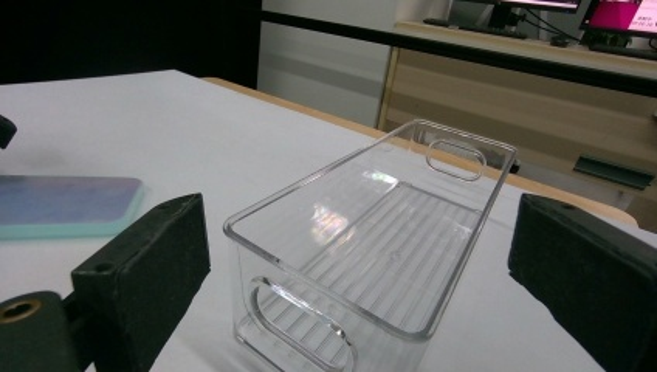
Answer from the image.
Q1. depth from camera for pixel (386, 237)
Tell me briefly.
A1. The range from the camera to pixel (386, 237) is 0.277 meters.

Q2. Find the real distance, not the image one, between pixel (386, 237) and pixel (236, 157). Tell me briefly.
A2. The estimated distance from pixel (236, 157) to pixel (386, 237) is 0.196 meters.

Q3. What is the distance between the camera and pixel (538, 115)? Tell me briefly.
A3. In camera coordinates, pixel (538, 115) has a depth of 1.227 meters.

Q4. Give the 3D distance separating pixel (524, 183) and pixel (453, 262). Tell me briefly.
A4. distance from pixel (524, 183) to pixel (453, 262) is roughly 0.277 meters

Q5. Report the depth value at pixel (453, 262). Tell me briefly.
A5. Pixel (453, 262) sits 0.259 meters from the camera.

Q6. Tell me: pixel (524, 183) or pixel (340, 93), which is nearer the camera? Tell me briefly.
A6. In the comparison between pixel (524, 183) and pixel (340, 93), the closer to the camera is pixel (524, 183).

